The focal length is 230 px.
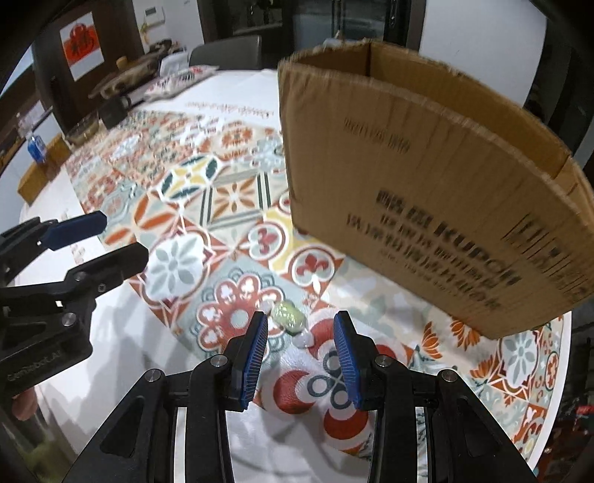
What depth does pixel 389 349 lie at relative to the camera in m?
0.161

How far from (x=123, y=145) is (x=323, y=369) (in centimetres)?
56.2

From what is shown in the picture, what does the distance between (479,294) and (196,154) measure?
1.216 feet

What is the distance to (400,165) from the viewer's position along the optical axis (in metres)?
0.094

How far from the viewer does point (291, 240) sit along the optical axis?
0.211 m

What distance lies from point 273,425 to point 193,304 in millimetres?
122

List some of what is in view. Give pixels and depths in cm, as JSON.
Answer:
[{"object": "counter", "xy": [123, 327], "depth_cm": 17.0}, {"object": "cardboard box", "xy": [427, 185], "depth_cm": 9.3}, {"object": "pale green candy", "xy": [288, 316], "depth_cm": 16.9}]

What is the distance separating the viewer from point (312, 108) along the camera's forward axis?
9.5 cm

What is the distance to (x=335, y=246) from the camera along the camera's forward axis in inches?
7.83

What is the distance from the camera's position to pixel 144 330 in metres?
0.170

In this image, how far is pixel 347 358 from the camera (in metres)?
0.090

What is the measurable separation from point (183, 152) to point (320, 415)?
0.375 m

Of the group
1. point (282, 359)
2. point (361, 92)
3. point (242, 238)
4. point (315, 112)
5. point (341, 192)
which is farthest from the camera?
point (242, 238)

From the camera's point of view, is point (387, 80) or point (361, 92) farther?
point (387, 80)

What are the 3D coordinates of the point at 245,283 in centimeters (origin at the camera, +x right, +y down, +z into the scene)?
(-4.7, 2.4, 19.2)

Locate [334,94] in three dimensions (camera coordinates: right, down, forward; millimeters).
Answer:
(15, -71, 82)

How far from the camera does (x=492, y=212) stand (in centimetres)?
7.7
